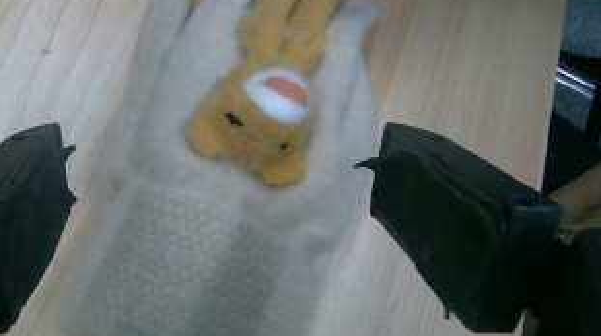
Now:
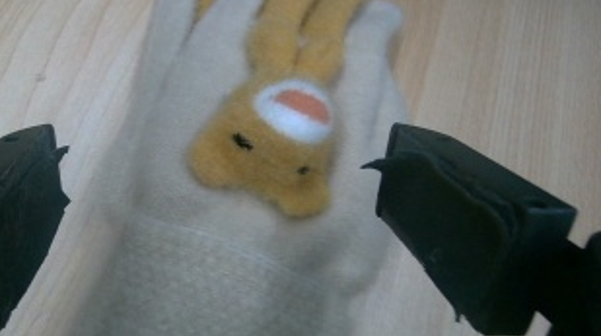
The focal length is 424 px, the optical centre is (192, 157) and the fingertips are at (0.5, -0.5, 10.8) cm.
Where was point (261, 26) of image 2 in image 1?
[252, 15]
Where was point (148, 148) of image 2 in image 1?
[150, 121]
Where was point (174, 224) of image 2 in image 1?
[173, 187]
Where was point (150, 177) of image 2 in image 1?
[152, 146]
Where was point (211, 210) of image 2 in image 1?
[204, 177]
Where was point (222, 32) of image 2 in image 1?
[217, 19]
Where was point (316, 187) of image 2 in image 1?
[294, 161]
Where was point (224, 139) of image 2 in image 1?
[218, 116]
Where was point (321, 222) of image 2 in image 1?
[297, 190]
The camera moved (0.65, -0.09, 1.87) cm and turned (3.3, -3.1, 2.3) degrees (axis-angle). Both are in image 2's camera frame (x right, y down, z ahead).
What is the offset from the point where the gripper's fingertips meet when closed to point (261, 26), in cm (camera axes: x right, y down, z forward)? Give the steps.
Match in image 1: (252, 15)
Lens distortion: small
With the camera's turn undone = (252, 15) rotated by (-3.3, 3.1, -2.3) degrees = (269, 38)
Shift in y = 38 - 26 = 12 px
Pixels from centre = 38 - 157 = -119 px
Depth = (focal length * move down - pixels from centre * move ahead) / shift = (424 * (-0.09) - (-119) * 1.87) / 12 = (-38.16 - (-222.53)) / 12 = 184.37 / 12 = 15.4 cm
Right of the camera = (x - centre x) * depth / focal length = (261 - 192) * 15.4 / 424 = 2.5 cm
Down from the camera = (y - centre y) * depth / focal length = (26 - 157) * 15.4 / 424 = -4.8 cm
Offset = (right, down, depth) - fingertips = (2.5, -4.8, 15.4) - (0.5, -0.5, 10.8) = (2.0, -4.3, 4.6) cm
Would the fingertips close on that exact spot? no
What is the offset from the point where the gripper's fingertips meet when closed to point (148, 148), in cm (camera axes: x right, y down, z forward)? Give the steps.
Match in image 1: (150, 121)
Lens distortion: small
With the camera's turn undone = (150, 121) rotated by (-3.3, 3.1, -2.3) degrees = (172, 147)
Shift in x = 172 - 148 = 24 px
Pixels from centre = 172 - 192 = -20 px
Depth = (focal length * move right - pixels from centre * move ahead) / shift = (424 * 0.65 - (-20) * 1.87) / 24 = (275.6 - (-37.4)) / 24 = 313 / 24 = 13.0 cm
Right of the camera = (x - centre x) * depth / focal length = (148 - 192) * 13.0 / 424 = -1.3 cm
Down from the camera = (y - centre y) * depth / focal length = (148 - 157) * 13.0 / 424 = -0.3 cm
Offset = (right, down, depth) - fingertips = (-1.3, -0.3, 13.0) - (0.5, -0.5, 10.8) = (-1.8, 0.2, 2.2) cm
Would the fingertips close on that exact spot? no
